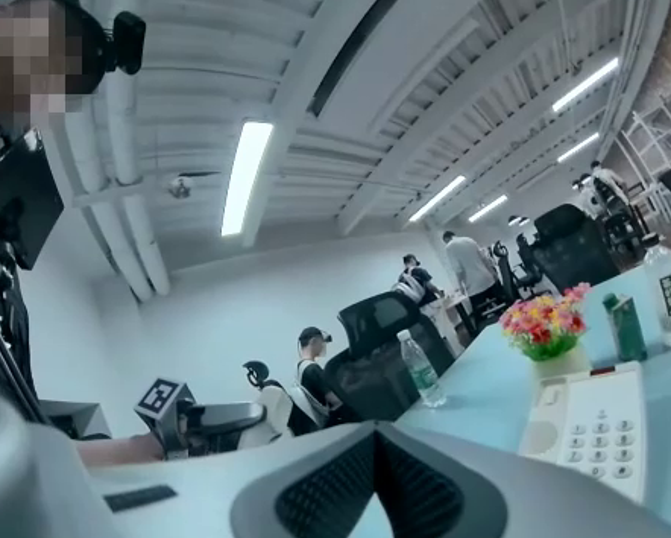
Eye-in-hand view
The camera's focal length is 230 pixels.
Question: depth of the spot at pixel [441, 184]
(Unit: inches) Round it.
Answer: about 166 in

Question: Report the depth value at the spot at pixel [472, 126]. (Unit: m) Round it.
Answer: about 3.16 m

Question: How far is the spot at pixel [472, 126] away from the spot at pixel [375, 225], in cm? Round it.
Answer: about 256 cm

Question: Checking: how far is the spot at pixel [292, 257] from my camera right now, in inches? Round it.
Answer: about 141 in

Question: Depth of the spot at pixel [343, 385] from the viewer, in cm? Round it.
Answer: about 60 cm

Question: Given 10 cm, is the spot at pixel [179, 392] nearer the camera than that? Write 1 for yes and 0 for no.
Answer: 0

